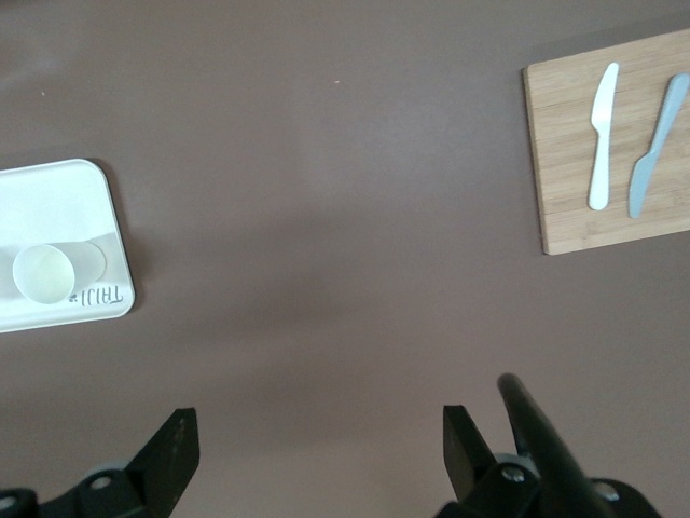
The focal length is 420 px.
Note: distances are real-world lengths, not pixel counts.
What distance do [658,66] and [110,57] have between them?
2.220ft

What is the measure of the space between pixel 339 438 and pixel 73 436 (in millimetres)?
410

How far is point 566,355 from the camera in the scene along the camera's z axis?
582 mm

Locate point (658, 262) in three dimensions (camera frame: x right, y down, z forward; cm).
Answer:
(41.5, 0.3, 55.2)

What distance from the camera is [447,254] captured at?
0.56 m

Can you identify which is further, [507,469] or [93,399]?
[93,399]

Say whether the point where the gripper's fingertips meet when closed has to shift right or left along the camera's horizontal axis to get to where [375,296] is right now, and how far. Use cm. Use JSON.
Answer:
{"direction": "right", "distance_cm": 5.0}

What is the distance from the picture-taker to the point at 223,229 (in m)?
0.57

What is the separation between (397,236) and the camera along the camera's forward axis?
0.56m

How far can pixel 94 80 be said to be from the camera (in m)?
0.53

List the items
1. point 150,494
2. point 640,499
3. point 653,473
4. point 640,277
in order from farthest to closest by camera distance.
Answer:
1. point 653,473
2. point 640,277
3. point 150,494
4. point 640,499

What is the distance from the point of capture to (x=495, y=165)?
53.6 cm

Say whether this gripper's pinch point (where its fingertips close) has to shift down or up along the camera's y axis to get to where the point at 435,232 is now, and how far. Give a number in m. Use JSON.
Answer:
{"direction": "up", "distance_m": 0.097}

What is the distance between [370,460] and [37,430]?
0.52 m

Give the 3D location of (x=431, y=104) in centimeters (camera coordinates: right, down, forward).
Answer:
(10.6, -19.8, 52.5)

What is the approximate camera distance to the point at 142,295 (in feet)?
1.93

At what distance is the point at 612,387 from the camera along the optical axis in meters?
0.59

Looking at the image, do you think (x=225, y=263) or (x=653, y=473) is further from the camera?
(x=653, y=473)

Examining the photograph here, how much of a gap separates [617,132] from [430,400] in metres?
0.43

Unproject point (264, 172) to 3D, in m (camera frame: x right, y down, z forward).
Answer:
(-0.109, -0.117, 0.549)

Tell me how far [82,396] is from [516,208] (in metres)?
0.69

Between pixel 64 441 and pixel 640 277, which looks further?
pixel 64 441

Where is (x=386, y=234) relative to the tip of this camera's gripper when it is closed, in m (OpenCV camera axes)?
(0.063, -0.094, 0.395)

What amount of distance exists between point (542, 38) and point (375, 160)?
25.0 centimetres

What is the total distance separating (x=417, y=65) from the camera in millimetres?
517

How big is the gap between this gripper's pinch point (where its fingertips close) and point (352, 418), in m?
0.48

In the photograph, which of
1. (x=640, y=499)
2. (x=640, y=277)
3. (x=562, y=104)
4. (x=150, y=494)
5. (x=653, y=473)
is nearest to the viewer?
(x=640, y=499)
